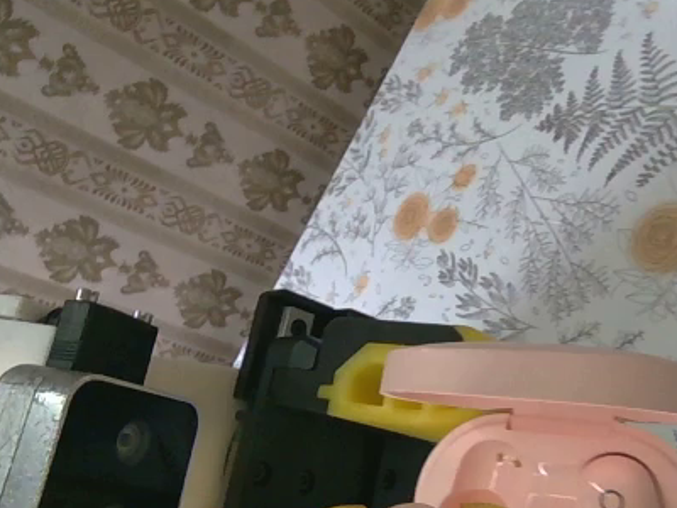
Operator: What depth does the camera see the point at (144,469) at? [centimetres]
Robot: 14.4
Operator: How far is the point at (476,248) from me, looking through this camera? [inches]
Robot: 17.4
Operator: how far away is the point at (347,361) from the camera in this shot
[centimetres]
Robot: 16.7
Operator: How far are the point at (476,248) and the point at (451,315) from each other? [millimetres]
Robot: 49
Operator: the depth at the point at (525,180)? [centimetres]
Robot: 42.9
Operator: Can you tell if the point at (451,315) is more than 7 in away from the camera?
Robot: yes
